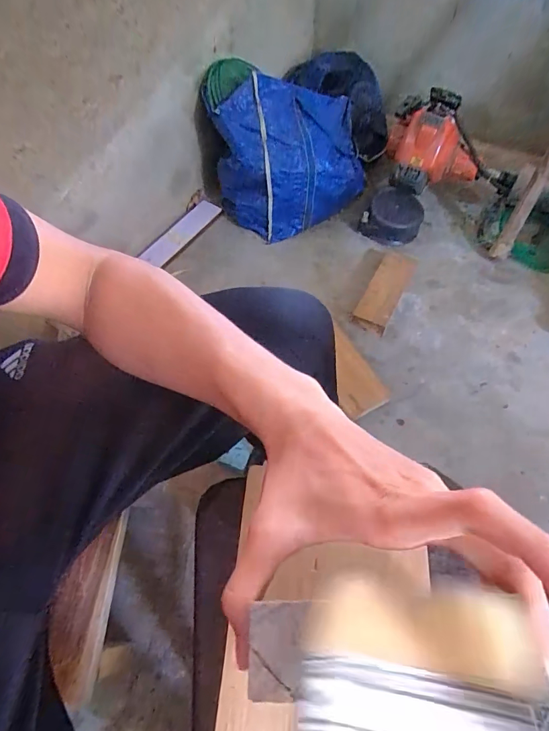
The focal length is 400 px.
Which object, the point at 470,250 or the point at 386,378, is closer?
the point at 386,378

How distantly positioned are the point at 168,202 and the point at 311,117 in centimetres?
50.5

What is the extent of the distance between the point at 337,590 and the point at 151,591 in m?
0.690

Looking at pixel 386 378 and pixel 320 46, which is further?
pixel 320 46

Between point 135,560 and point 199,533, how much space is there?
48.5 centimetres

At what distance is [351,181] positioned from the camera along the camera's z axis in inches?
45.24

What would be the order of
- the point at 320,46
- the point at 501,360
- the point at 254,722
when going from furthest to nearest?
the point at 320,46, the point at 501,360, the point at 254,722

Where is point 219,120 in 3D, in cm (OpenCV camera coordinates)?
(-14.7, -65.9, 108.1)

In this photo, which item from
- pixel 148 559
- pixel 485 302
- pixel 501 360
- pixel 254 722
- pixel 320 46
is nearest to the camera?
pixel 254 722

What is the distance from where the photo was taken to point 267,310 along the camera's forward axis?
0.417 metres

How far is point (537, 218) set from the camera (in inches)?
44.82

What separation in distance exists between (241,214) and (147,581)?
3.186 ft

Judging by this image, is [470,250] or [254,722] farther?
[470,250]

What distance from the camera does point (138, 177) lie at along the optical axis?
4.000 ft

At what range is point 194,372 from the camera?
27.9cm

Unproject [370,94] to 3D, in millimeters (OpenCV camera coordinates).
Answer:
(300, -850, 1263)

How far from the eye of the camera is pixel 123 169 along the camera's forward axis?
1.201 metres

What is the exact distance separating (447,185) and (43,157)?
109.9cm

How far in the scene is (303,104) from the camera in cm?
102.2

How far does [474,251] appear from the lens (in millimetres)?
1131

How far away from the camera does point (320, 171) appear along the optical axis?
1071mm

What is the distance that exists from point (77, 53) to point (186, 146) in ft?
1.265

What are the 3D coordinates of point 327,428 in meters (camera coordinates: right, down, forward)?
(0.030, 0.036, 0.230)
